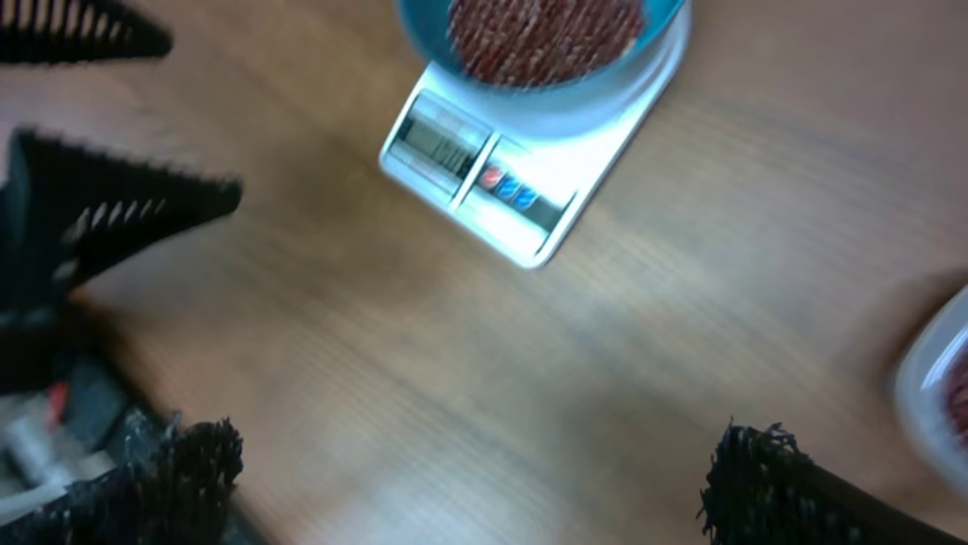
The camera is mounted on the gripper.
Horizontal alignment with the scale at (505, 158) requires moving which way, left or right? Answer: That's right.
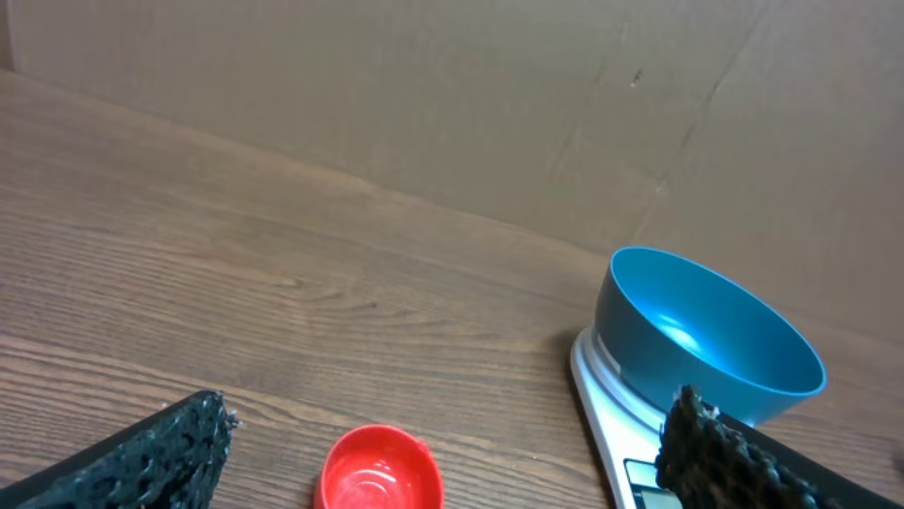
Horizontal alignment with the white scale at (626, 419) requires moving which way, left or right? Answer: That's right.
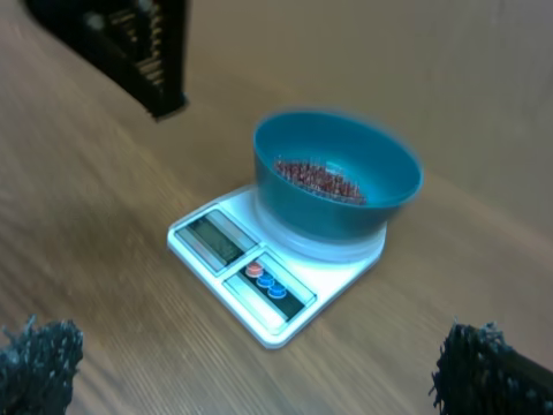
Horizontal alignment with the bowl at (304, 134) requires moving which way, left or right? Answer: That's right.
